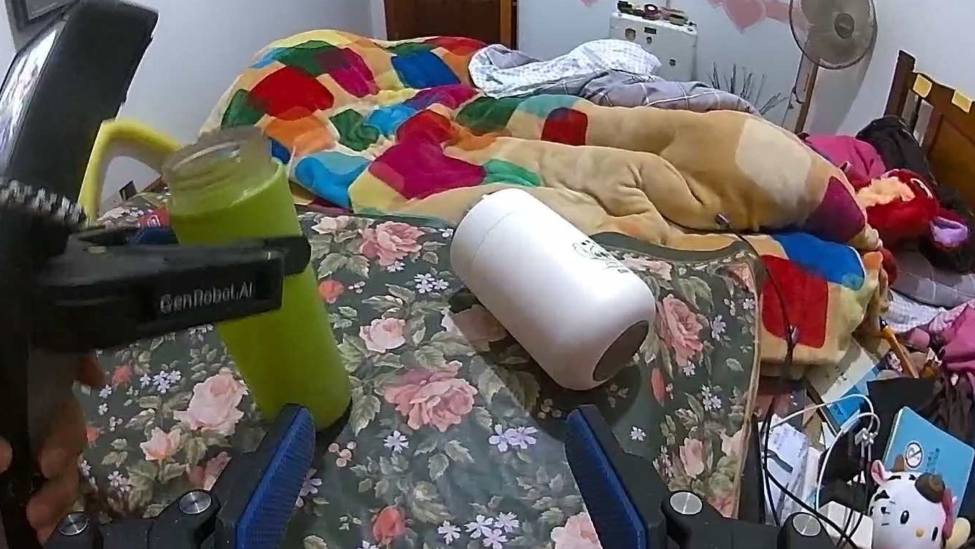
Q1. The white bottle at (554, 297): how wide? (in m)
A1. roughly 0.082 meters

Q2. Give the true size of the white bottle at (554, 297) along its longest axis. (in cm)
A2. roughly 14.9 centimeters

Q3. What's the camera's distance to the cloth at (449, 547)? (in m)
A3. roughly 0.228 meters

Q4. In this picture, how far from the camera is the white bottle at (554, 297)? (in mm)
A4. roughly 253 millimeters

